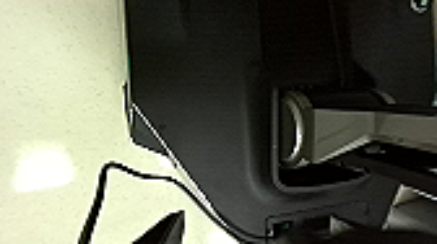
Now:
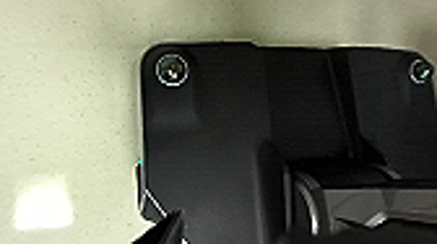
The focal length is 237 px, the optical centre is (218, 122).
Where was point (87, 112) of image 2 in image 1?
[73, 47]
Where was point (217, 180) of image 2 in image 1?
[205, 98]
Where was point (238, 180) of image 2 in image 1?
[226, 99]
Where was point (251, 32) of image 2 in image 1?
out of view
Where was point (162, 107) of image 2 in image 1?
[147, 22]
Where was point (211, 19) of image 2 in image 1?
out of view
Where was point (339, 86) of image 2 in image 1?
[336, 12]
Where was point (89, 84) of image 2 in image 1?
[73, 16]
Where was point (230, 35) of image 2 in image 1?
out of view
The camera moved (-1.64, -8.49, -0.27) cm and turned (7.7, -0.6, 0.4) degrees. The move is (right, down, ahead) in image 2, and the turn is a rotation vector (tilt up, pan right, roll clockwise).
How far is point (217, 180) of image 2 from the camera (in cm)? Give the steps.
In image 1: (205, 98)
Lens distortion: small
With the camera's turn undone = (205, 98) rotated by (-7.7, 0.6, -0.4) degrees = (207, 130)
Parallax in y = 130 - 180 = -50 px
Pixels from centre = 130 - 122 = 8 px
Depth = (focal length × move down - pixels from centre × move ahead) / parallax = (237 × (-8.49) - 8 × (-0.27)) / (-50) = (-2012.13 - (-2.16)) / (-50) = -2009.97 / (-50) = 40.2 cm
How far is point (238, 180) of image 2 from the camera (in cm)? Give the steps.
In image 1: (226, 99)
Lens distortion: small
With the camera's turn undone = (226, 99) rotated by (-7.7, 0.6, -0.4) degrees = (228, 131)
Parallax in y = 131 - 180 = -49 px
Pixels from centre = 131 - 122 = 9 px
Depth = (focal length × move down - pixels from centre × move ahead) / parallax = (237 × (-8.49) - 9 × (-0.27)) / (-49) = (-2012.13 - (-2.43)) / (-49) = -2009.7 / (-49) = 41.0 cm
